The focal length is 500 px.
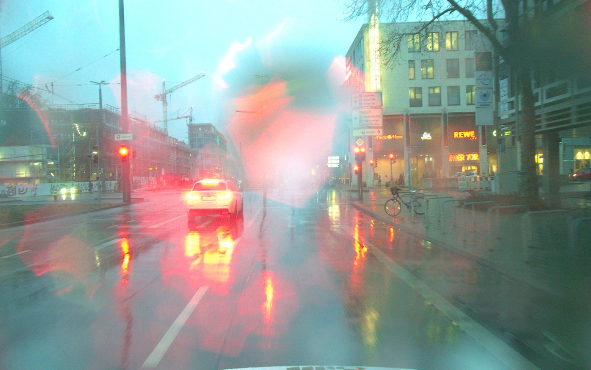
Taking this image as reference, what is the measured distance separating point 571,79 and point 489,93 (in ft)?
22.6

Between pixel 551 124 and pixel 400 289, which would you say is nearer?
pixel 551 124

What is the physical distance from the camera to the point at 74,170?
102 feet

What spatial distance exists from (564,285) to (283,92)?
2727 centimetres

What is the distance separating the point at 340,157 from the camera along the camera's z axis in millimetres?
79018

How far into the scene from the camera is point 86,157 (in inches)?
1241

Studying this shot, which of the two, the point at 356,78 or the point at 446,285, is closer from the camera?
the point at 446,285

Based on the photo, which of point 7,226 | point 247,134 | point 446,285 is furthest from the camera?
point 247,134

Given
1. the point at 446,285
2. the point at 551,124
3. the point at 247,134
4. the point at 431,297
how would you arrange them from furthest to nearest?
the point at 247,134, the point at 551,124, the point at 446,285, the point at 431,297

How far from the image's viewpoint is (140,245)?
32.7 m

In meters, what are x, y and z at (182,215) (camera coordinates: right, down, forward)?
(-4.30, 1.17, 18.07)

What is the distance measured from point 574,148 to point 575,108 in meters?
55.0

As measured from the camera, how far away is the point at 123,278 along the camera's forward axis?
3222 cm

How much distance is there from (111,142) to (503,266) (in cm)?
2841

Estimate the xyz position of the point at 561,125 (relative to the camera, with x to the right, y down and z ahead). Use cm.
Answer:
(1212, -251, 2302)

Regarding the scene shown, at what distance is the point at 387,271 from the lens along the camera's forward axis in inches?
1297

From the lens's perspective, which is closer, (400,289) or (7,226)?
(7,226)

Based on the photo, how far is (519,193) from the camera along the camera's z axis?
20698 mm

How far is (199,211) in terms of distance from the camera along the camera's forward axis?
59.6 ft

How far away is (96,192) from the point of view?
105ft

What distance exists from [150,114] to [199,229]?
54.6 ft

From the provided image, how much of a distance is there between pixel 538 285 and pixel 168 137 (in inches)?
1131

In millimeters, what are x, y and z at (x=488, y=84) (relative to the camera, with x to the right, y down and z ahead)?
(11099, -5440, 29251)
